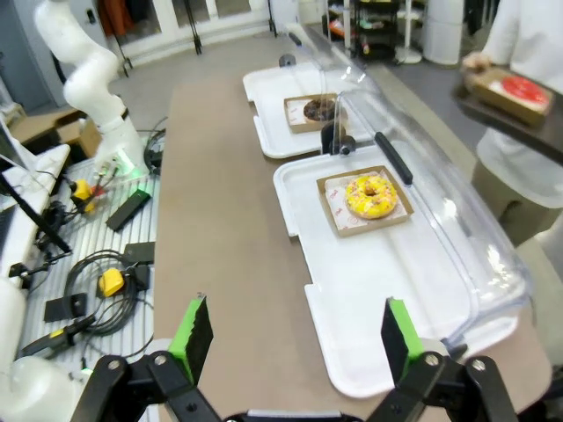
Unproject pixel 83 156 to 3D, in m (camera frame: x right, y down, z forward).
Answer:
(-1.608, -0.498, 2.203)

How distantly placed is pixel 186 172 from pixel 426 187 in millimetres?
541

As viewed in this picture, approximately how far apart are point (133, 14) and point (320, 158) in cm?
393.4

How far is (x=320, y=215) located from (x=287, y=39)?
3.486 m

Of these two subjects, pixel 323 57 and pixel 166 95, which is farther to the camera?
pixel 166 95

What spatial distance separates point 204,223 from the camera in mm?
613

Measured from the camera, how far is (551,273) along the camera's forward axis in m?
1.244

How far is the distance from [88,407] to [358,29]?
11.146ft

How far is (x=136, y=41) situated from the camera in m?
3.359

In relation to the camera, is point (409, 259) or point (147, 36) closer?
point (409, 259)

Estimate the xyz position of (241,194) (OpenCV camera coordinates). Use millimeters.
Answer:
(-83, -49, 648)

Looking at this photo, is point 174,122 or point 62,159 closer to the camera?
point 174,122

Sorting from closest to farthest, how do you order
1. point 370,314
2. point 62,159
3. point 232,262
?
point 370,314
point 232,262
point 62,159

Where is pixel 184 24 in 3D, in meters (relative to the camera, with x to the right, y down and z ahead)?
(-1.235, -2.450, 3.380)

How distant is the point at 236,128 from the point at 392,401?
0.799m

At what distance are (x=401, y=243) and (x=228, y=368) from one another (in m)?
0.344

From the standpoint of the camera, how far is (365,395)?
1.185ft

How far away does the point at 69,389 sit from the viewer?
1.224 ft

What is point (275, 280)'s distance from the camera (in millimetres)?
514

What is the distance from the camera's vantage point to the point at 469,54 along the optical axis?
290.6 centimetres

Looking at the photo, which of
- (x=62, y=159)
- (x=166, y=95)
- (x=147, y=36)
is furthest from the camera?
(x=147, y=36)

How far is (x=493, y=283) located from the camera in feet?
0.898

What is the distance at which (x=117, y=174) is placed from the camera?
0.946 meters
